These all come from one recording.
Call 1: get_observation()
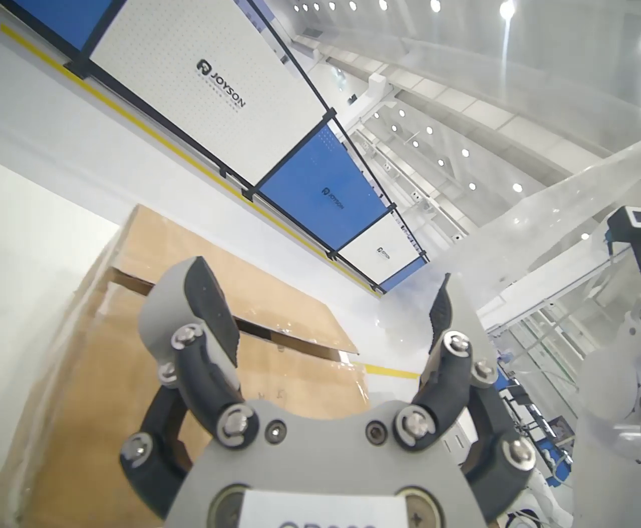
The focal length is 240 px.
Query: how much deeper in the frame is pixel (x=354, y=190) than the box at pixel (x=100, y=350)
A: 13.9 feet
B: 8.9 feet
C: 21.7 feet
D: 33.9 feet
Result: B: 8.9 feet
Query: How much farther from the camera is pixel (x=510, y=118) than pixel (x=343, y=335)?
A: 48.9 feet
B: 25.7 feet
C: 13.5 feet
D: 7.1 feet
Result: C: 13.5 feet
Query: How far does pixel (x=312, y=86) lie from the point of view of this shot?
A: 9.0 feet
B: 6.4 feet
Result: B: 6.4 feet
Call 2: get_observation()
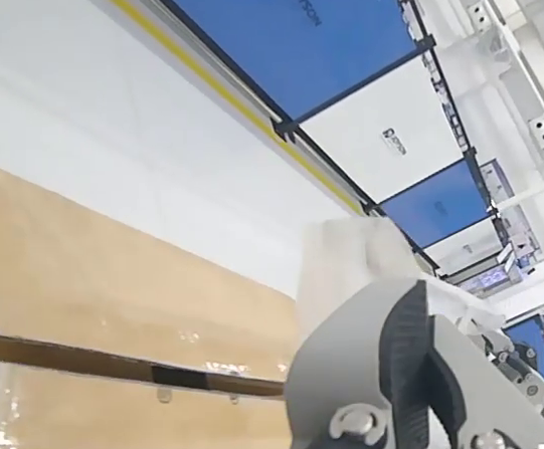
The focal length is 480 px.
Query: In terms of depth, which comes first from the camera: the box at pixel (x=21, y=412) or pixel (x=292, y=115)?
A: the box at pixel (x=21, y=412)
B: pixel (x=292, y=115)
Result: A: the box at pixel (x=21, y=412)
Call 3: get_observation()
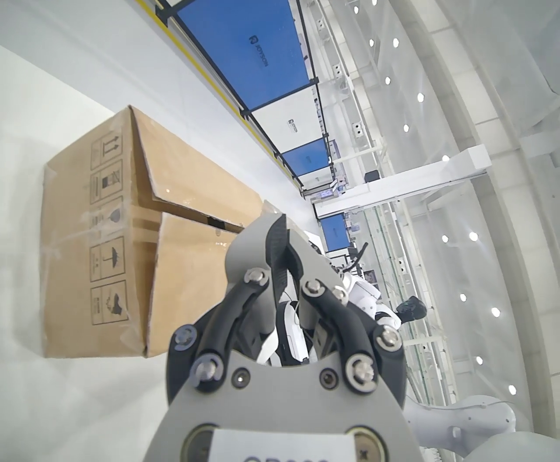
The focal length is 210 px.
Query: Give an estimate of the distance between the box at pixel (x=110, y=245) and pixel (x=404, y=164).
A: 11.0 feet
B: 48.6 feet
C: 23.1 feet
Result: C: 23.1 feet
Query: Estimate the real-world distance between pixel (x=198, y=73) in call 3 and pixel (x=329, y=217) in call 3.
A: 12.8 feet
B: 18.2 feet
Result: B: 18.2 feet
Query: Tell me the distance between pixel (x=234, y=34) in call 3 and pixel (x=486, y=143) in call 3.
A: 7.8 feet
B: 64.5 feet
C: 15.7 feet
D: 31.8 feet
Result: C: 15.7 feet
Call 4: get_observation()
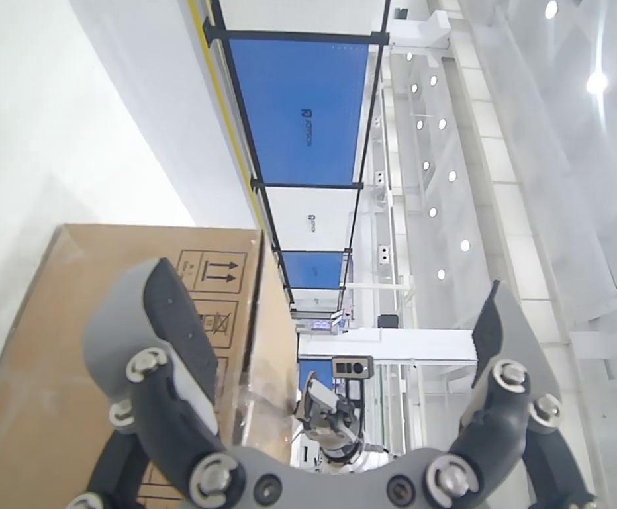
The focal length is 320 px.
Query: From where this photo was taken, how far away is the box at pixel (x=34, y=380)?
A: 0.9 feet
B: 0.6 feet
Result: B: 0.6 feet
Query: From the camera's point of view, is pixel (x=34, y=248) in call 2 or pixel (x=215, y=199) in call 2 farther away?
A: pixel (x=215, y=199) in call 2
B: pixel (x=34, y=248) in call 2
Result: A: pixel (x=215, y=199) in call 2
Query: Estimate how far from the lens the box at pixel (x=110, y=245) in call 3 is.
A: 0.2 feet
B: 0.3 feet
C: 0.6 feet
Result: C: 0.6 feet
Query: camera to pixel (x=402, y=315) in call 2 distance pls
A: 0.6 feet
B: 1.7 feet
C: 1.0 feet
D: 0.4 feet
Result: D: 0.4 feet
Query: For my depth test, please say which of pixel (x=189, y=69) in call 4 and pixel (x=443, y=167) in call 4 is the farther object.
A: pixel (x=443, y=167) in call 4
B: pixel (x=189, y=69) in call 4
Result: A: pixel (x=443, y=167) in call 4
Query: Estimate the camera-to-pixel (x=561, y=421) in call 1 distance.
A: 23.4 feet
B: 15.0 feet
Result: B: 15.0 feet
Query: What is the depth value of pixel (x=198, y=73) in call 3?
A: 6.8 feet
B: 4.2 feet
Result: A: 6.8 feet
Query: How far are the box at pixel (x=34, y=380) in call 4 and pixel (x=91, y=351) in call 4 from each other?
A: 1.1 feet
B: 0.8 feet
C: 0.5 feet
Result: C: 0.5 feet
